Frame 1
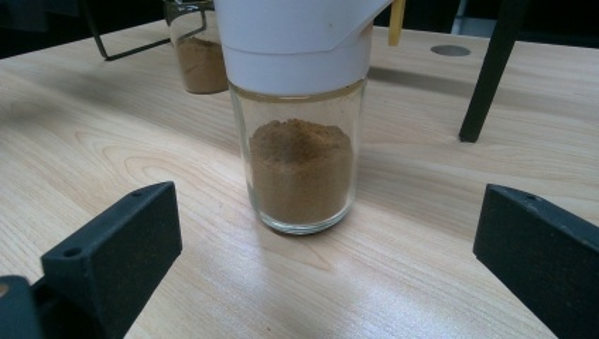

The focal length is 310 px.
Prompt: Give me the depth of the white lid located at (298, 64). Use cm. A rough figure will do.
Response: Close to 11 centimetres.

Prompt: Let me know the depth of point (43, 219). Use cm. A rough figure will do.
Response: The camera is 17 centimetres from point (43, 219).

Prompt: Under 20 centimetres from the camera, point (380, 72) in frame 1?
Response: no

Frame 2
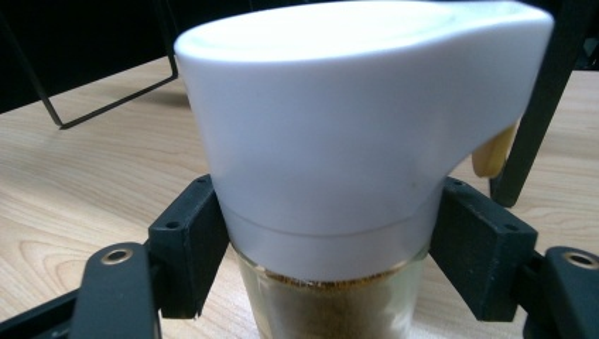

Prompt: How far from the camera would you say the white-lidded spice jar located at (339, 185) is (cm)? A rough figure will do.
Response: Roughly 5 centimetres.

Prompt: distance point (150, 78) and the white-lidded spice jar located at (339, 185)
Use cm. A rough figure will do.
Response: approx 48 centimetres

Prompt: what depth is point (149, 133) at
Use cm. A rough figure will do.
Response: Around 30 centimetres.

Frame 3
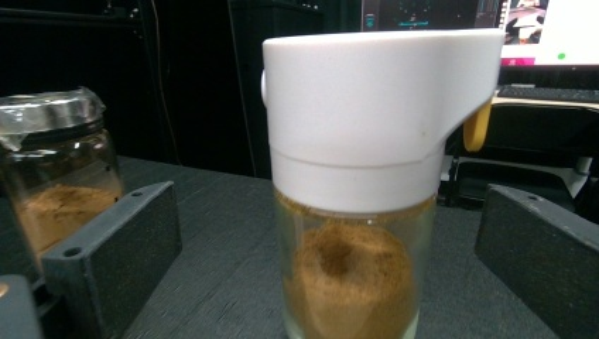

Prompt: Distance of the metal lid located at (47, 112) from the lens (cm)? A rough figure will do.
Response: About 14 centimetres from the camera.

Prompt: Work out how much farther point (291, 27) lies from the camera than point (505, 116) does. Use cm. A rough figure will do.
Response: About 53 centimetres further away.

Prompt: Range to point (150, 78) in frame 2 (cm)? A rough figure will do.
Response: Roughly 46 centimetres from the viewpoint.

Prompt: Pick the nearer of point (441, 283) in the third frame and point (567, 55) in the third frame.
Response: Point (441, 283) in the third frame is nearer the lens.

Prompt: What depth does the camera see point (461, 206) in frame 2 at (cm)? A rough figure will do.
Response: About 7 centimetres.

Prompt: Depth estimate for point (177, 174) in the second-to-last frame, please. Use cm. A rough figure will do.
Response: That's 24 centimetres.

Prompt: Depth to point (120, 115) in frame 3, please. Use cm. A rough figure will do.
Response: Maybe 115 centimetres.

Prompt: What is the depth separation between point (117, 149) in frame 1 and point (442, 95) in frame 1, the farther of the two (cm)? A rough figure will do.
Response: Point (442, 95) in frame 1 is 7 centimetres farther back.

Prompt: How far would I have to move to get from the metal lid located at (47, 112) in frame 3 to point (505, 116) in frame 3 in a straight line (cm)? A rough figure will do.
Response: Roughly 115 centimetres in a straight line.

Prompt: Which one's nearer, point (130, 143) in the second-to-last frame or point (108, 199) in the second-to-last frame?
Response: Point (108, 199) in the second-to-last frame is nearer the lens.

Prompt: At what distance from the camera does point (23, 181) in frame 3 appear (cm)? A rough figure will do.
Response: 15 centimetres or so.

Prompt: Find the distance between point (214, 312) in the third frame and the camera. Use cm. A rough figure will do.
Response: I'd estimate 16 centimetres.

